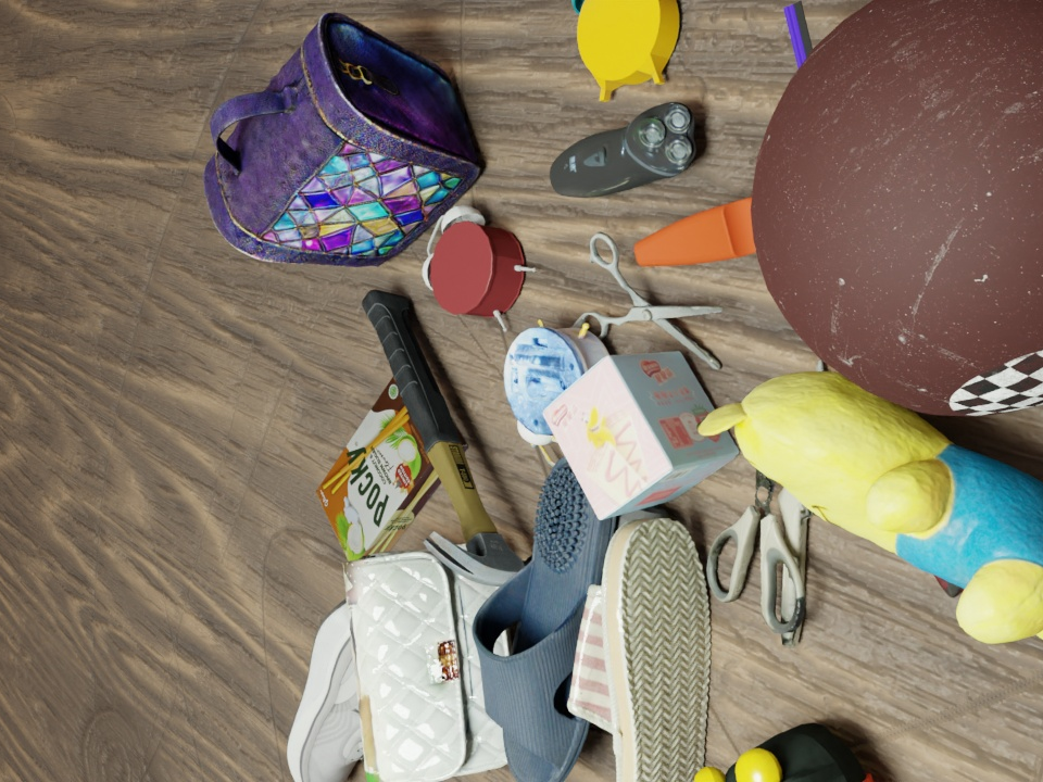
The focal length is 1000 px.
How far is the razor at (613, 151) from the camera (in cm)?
77.8
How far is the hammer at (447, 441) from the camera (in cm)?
89.7
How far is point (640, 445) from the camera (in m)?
0.690
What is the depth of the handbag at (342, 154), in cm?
90.8
